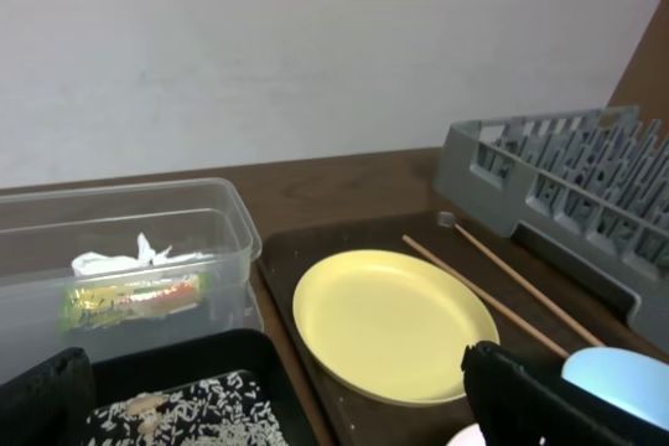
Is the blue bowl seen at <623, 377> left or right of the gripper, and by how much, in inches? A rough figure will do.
The arm's lateral step to align the jaws with the blue bowl seen at <623, 377> is 11 in right.
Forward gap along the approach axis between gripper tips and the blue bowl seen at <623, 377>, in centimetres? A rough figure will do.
The fingertips would draw level with the blue bowl seen at <623, 377> after a forward move of 16 cm.
